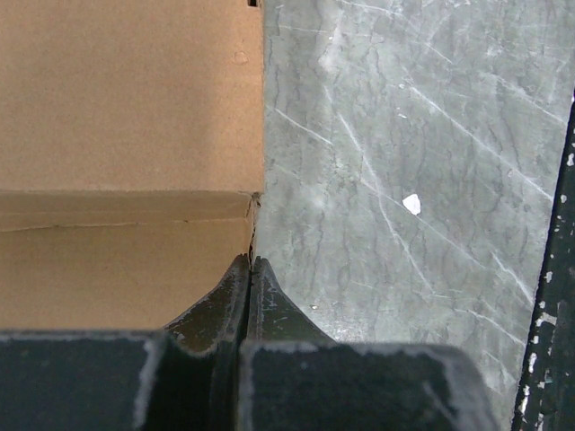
Where in the image can you see the box? Format: JSON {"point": [70, 162]}
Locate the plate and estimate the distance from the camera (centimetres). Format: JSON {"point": null, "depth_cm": null}
Depth reading at the spot at (156, 129)? I need it in centimetres. Format: JSON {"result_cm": 11.5}
